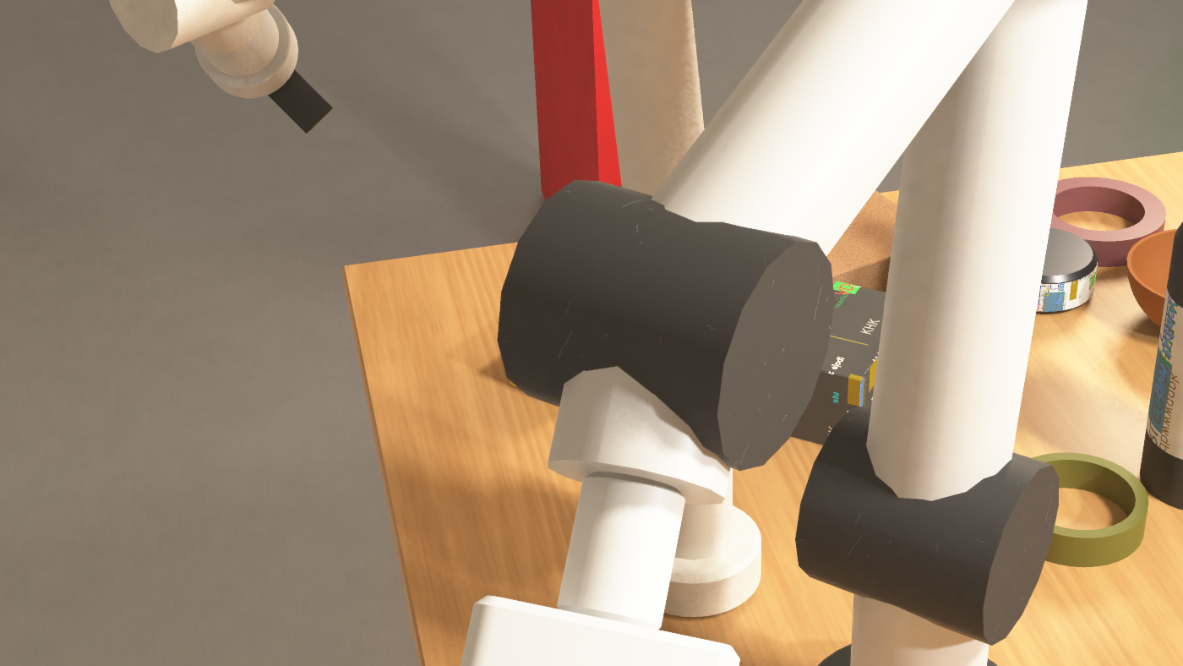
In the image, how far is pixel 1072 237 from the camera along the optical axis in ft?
4.99

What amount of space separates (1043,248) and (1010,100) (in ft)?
0.28

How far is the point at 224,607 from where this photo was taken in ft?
7.38

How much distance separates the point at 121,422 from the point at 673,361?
76.62 inches

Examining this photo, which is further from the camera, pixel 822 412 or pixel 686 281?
pixel 822 412

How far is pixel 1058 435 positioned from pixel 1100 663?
0.24 m

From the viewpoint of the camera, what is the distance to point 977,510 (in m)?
0.96

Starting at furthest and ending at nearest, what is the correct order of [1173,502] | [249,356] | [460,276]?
[249,356]
[460,276]
[1173,502]

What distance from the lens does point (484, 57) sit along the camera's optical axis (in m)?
3.53

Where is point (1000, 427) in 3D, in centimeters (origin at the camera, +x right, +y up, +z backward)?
(20.4, -4.7, -95.7)

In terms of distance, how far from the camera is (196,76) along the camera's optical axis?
137.98 inches

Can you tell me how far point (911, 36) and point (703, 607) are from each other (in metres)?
0.50

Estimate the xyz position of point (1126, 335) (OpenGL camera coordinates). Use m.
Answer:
(0.409, -0.002, -1.463)

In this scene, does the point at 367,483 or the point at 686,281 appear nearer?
the point at 686,281

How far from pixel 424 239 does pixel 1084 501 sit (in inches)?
70.58

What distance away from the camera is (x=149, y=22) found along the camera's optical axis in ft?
3.45

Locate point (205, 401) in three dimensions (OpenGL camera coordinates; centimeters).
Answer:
(-52.6, -9.3, -261.2)

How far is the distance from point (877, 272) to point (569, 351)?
0.72 metres

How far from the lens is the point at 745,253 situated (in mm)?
756

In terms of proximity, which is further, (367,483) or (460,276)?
(367,483)

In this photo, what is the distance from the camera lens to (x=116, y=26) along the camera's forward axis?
371.3 cm

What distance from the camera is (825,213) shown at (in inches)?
31.28

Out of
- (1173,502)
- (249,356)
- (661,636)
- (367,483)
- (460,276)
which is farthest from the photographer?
(249,356)
